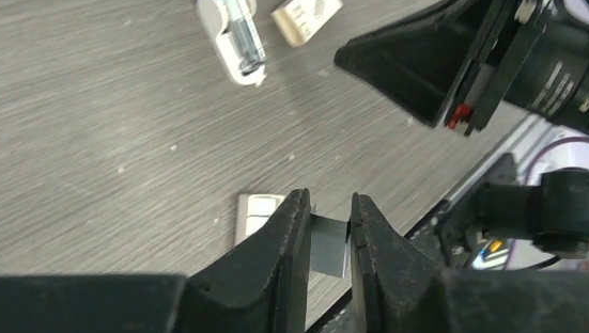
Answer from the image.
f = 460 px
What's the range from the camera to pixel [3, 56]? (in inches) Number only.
9.2
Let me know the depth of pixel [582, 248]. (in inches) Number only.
16.7
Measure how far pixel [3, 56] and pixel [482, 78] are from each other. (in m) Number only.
0.245
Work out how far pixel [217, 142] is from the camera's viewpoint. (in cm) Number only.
31.2
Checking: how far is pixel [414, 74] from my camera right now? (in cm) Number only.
26.6
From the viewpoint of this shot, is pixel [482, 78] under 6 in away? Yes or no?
no
